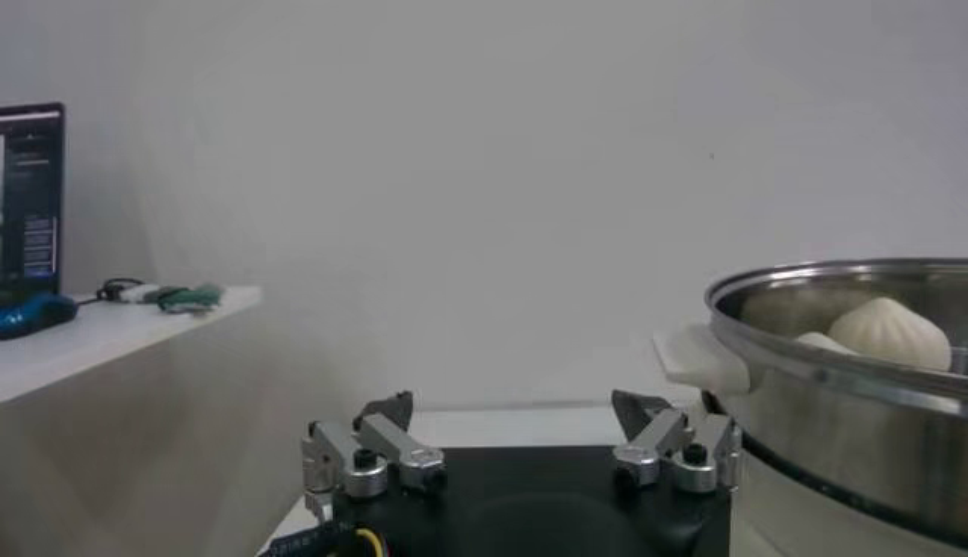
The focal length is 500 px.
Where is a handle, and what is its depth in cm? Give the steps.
Pixel: (701, 364)
Edge pixels: (658, 359), (740, 359)
Apparent size = 740 - 658 = 82 px
Physical size ≈ 4.6 cm
Depth = focal length · physical size / apparent size = 500 · 4.6 / 82 = 28.0 cm
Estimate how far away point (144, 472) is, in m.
0.805
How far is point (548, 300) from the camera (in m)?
0.674
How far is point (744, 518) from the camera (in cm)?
30.1
